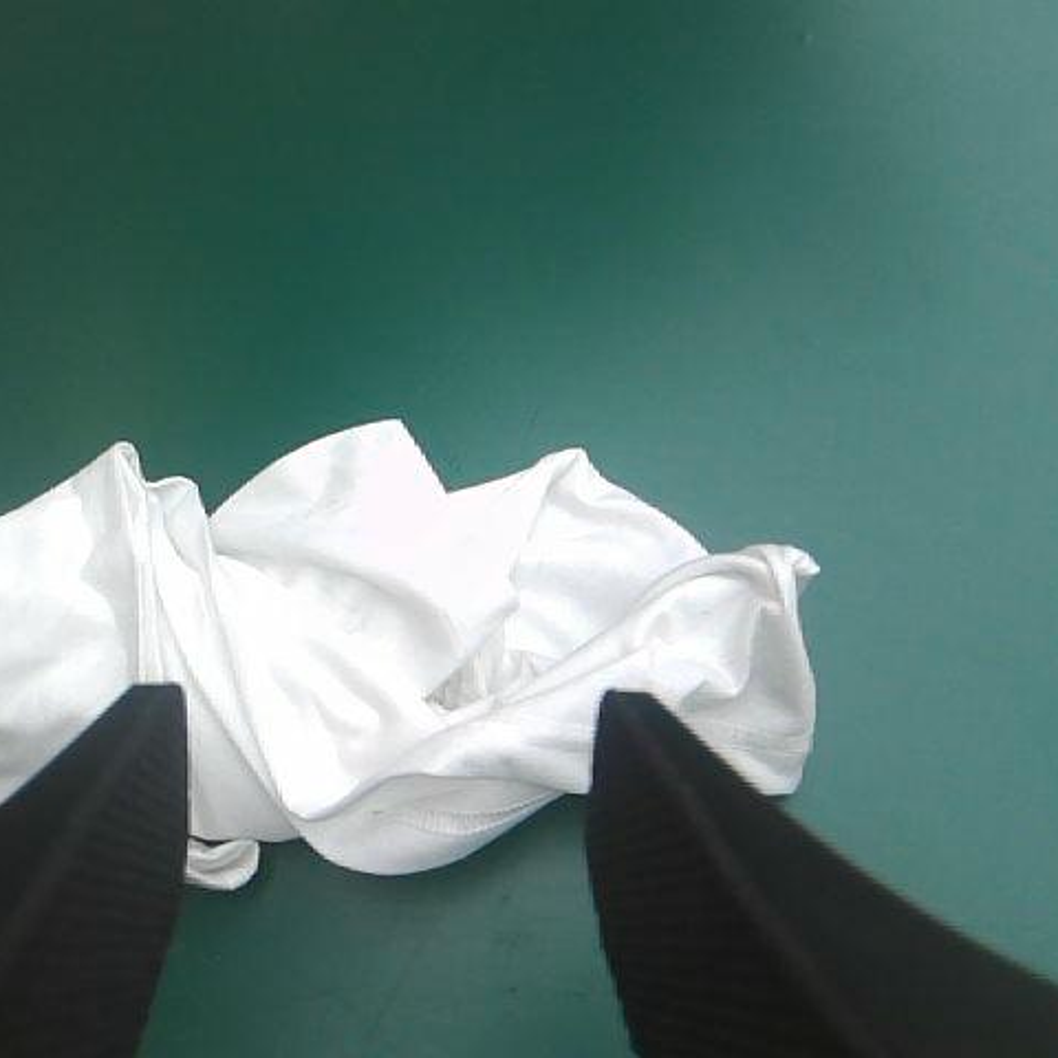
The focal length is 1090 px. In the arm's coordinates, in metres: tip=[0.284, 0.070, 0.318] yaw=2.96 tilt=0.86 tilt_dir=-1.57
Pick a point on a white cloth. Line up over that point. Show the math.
White cloth: at (395, 649)
Where the gripper would land: (533, 941)
Gap right in the picture ≈ -0.035 m
Gap up in the picture ≈ 0.079 m
Picture right, in the arm's axes = (cos(yaw), sin(yaw)) = (cos(2.96), sin(2.96)) = (-0.984, 0.181)
Picture up, in the arm's axes = (-sin(yaw), cos(yaw)) = (-0.181, -0.984)
Move = gap right × picture right + gap up × picture up = -0.035 × (-0.984, 0.181) + 0.079 × (-0.181, -0.984) = (0.020, -0.084) m
New position = tip + move = (0.284, 0.070) + (0.020, -0.084) = (0.304, -0.014) m
Distance to move = √(0.020² + (-0.084)²) = 0.086 m
Lined up before the move (within 0.02 m)? 0.086 ≥ 0.02, so no
